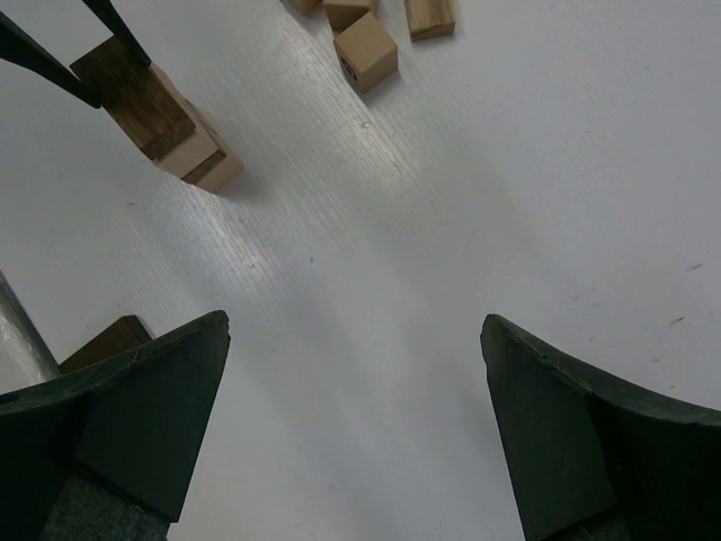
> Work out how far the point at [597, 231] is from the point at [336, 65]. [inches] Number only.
8
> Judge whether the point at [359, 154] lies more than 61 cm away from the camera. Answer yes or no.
No.
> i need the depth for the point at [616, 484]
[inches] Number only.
3
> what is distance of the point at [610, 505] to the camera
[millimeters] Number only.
69
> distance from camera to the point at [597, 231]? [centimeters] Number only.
29
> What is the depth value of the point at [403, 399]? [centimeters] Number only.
30
